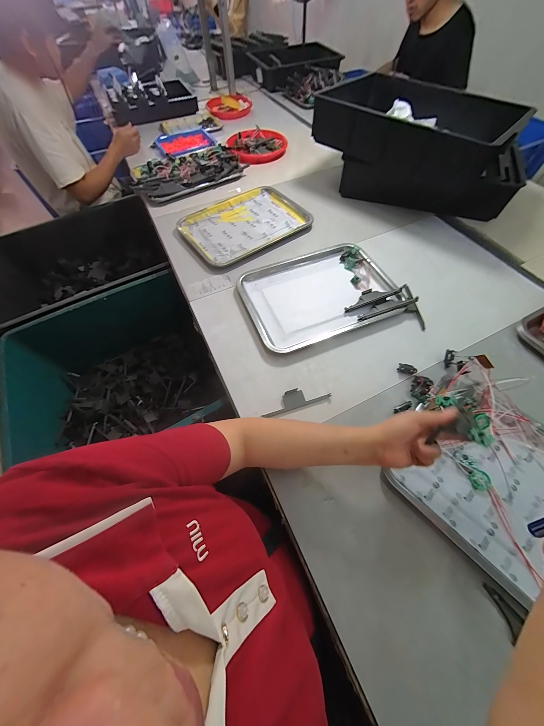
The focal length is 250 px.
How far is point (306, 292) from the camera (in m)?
0.587
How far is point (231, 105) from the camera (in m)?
1.156
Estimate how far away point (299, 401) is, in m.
0.461
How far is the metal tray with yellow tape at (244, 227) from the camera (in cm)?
73.4
